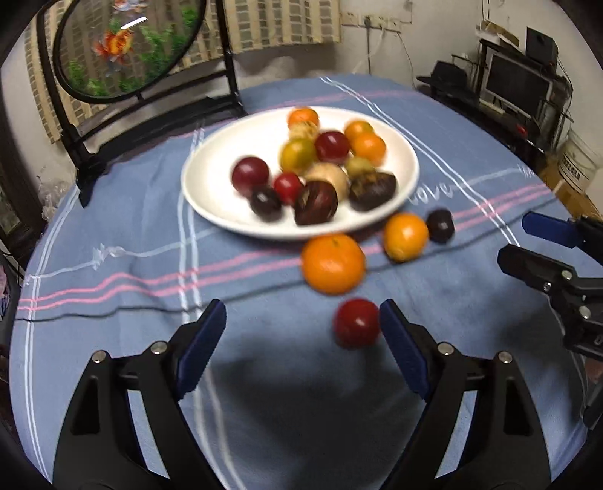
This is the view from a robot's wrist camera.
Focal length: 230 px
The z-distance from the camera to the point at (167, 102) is 77.6 cm.
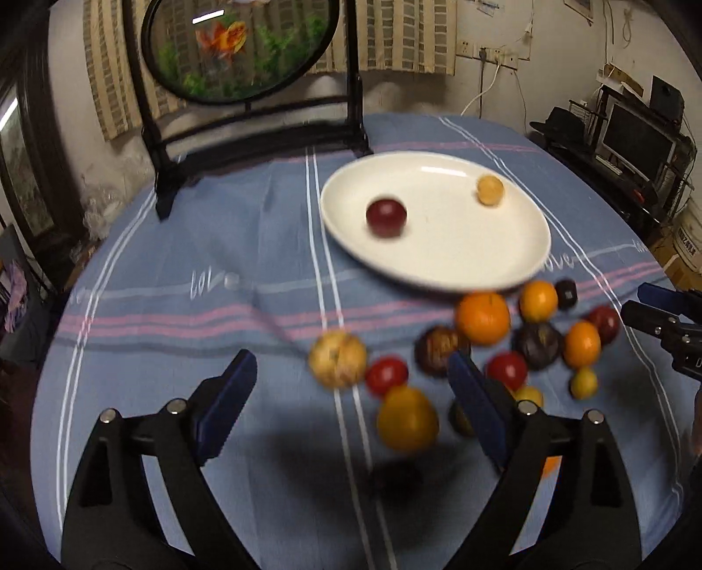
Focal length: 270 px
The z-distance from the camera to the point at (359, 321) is 21.2 cm.
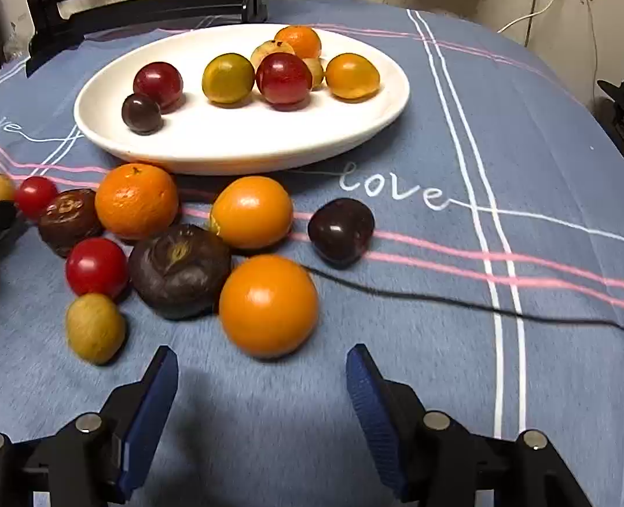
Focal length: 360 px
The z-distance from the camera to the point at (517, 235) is 18.1 cm.
